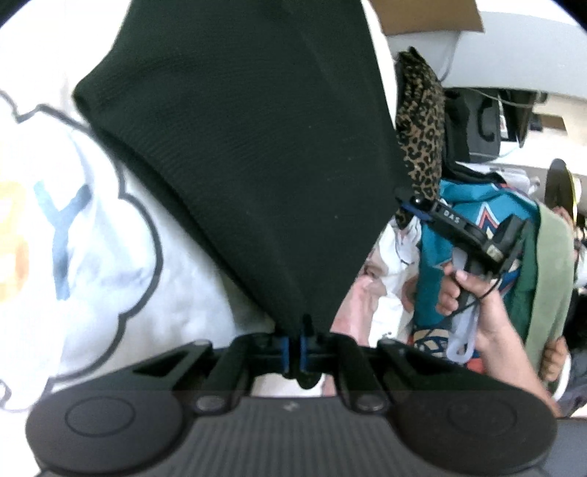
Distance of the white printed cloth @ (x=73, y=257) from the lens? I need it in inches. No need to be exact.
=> 3 in from the camera.
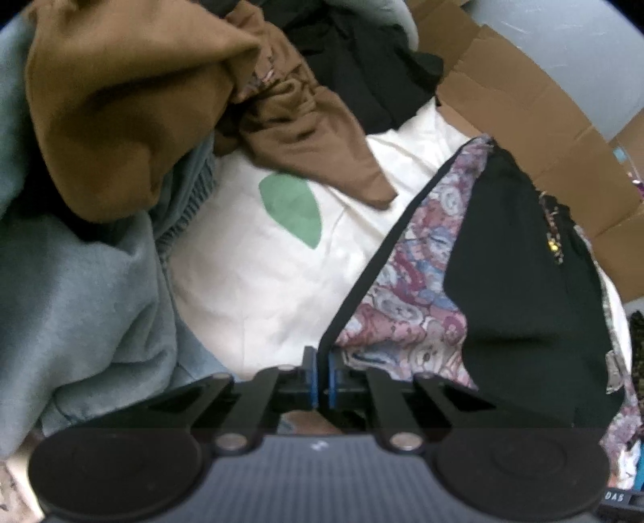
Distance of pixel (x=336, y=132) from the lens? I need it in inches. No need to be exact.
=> 10 in from the camera.
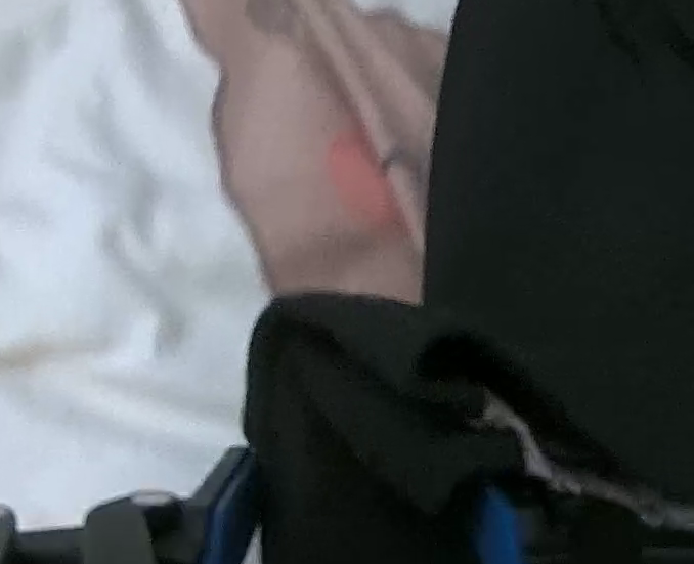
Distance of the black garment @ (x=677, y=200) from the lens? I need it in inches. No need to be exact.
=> 8 in from the camera.
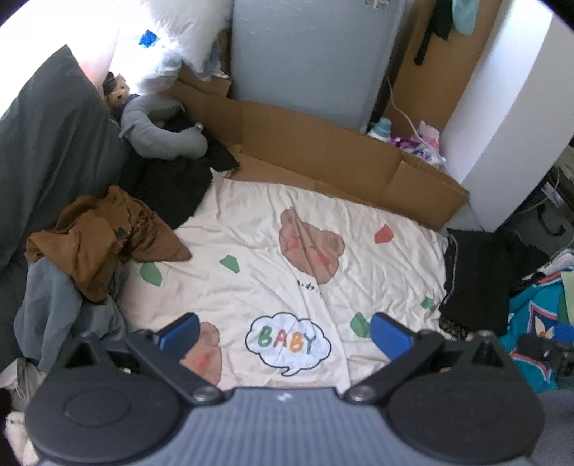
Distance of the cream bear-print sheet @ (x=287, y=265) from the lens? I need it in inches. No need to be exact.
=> 25 in from the camera.
